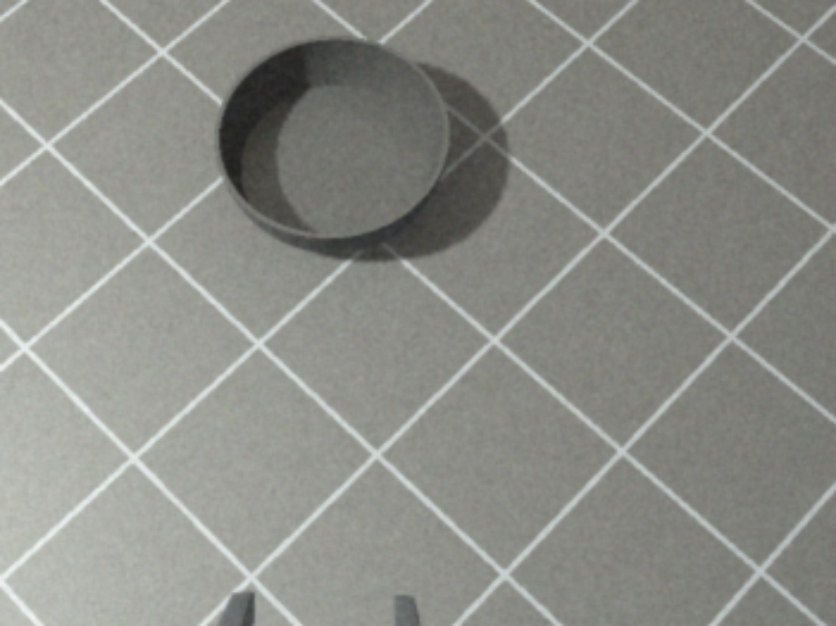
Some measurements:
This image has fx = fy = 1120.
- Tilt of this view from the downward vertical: 24 deg
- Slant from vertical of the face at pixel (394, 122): 89 deg
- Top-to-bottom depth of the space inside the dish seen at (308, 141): 1.8 centimetres
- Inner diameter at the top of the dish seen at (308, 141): 6.8 centimetres
